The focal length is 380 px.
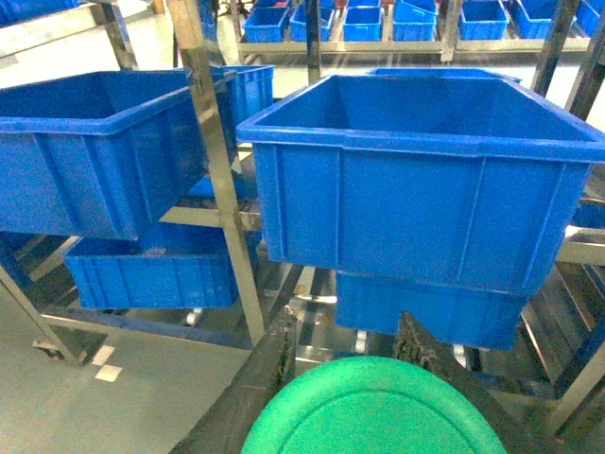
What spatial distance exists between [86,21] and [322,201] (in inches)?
43.55

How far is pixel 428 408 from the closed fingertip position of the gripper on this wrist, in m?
0.033

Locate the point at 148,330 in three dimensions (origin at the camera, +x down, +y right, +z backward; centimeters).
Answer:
(24.7, -41.8, -97.9)

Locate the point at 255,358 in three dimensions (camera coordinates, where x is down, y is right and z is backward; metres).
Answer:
(0.025, -0.011, -0.077)

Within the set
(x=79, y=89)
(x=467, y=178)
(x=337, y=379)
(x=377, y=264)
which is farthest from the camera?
(x=79, y=89)

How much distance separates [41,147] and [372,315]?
2.378ft

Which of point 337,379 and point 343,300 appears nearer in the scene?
point 337,379

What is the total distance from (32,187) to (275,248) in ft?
1.098

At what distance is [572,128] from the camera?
1.262 feet

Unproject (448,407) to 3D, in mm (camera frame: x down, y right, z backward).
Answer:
(30, 24, -66)

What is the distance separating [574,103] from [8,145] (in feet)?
3.959

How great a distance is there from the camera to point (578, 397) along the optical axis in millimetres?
751

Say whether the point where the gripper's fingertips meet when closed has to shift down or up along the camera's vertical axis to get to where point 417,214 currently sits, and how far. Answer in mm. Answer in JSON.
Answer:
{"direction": "up", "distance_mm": 45}

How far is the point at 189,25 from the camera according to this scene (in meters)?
0.455

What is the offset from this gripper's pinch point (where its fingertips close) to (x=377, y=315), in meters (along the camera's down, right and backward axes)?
(0.169, 0.153, -0.807)

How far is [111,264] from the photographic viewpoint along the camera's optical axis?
0.947 metres

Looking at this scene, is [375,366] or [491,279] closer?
[375,366]

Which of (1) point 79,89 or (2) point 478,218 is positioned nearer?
(2) point 478,218

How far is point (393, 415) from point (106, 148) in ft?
1.613

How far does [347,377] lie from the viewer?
0.224ft

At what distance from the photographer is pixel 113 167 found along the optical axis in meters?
0.475

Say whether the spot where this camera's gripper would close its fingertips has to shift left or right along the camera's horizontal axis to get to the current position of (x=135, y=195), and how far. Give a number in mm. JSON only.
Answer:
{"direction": "left", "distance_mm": 251}

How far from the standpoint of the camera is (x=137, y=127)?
50.5cm

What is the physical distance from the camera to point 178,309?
1104 mm

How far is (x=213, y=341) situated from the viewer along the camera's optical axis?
3.073 ft

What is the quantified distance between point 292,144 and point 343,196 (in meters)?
0.077

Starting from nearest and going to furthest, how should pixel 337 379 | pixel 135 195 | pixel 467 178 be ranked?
pixel 337 379 < pixel 467 178 < pixel 135 195
